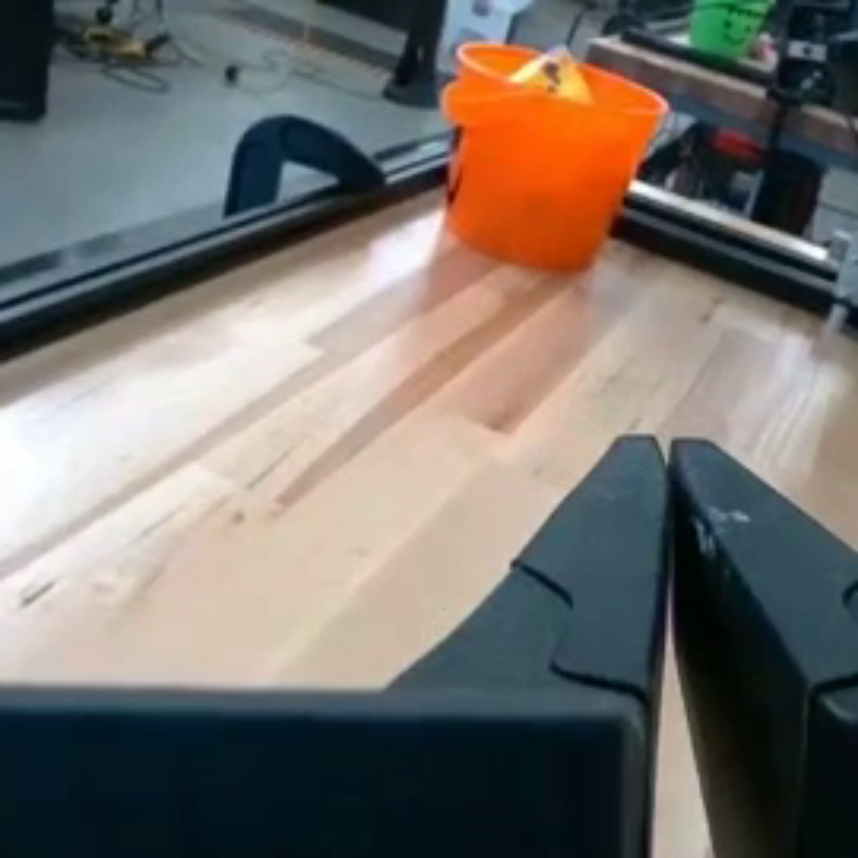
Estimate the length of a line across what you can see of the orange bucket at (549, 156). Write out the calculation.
Actual size ≈ 11.5 cm
Opposite edges: (460, 131), (626, 192)
Apparent size = √((626 - 460)² + (192 - 131)²) = 177 px
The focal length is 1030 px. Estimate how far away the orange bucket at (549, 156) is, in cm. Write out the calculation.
Depth = focal length × actual size / apparent size = 1030 × 11.5 / 177 = 66.9 cm
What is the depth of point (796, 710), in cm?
6.3
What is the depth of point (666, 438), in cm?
50.9
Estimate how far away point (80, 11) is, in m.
4.170
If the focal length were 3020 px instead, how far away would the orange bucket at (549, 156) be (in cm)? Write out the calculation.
Depth = focal length × actual size / apparent size = 3020 × 11.5 / 177 = 196.2 cm
